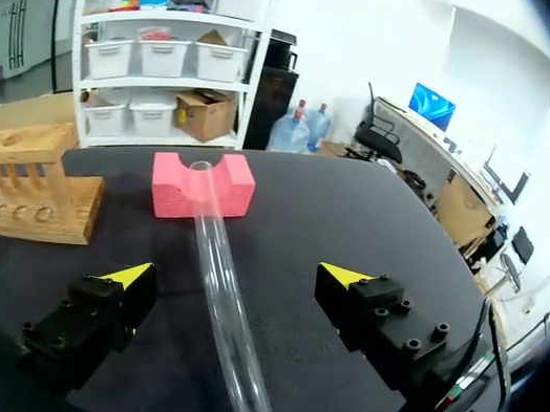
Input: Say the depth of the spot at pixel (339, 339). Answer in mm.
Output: The spot at pixel (339, 339) sits about 140 mm away.
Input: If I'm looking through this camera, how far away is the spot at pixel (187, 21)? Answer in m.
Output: Approximately 1.050 m.
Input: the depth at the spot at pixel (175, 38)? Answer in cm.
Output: Looks like 102.9 cm.
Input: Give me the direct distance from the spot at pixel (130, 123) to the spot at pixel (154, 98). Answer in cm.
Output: Around 23.8 cm, point to point.
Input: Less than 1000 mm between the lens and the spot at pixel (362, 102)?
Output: no
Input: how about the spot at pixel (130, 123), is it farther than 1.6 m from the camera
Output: no
